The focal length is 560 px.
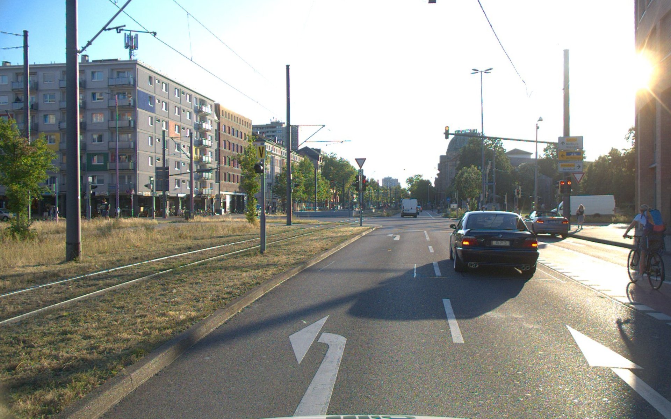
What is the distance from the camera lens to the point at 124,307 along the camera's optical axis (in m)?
7.93

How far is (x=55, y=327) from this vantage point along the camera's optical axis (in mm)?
6652

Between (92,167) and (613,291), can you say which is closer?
(613,291)

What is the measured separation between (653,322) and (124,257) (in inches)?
517

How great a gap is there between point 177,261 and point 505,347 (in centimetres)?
1105

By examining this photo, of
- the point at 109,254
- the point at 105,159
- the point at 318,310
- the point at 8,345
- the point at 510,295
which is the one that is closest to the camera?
the point at 8,345

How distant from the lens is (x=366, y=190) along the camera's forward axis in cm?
4038

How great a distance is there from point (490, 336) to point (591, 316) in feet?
7.27

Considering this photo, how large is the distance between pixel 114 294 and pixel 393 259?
8.02 metres

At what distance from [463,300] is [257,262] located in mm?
6344

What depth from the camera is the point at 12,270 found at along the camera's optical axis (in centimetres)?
1293

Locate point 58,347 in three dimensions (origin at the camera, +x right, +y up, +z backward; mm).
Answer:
(-2812, -1343, -5623)

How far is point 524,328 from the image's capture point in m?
7.24

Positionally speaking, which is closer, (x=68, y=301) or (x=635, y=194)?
(x=68, y=301)

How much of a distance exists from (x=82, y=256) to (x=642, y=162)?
31.3m

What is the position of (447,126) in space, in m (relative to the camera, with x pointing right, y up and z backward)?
(7.29, 5.22, -38.72)

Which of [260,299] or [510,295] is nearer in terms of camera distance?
[260,299]

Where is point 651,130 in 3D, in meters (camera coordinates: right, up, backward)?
(18.35, 4.27, -33.35)

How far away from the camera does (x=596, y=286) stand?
1106 cm

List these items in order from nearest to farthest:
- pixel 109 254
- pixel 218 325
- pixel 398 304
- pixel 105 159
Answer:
pixel 218 325, pixel 398 304, pixel 109 254, pixel 105 159

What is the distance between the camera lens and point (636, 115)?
35.5m

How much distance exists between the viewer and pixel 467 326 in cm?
735

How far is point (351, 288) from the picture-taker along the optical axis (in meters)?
10.3
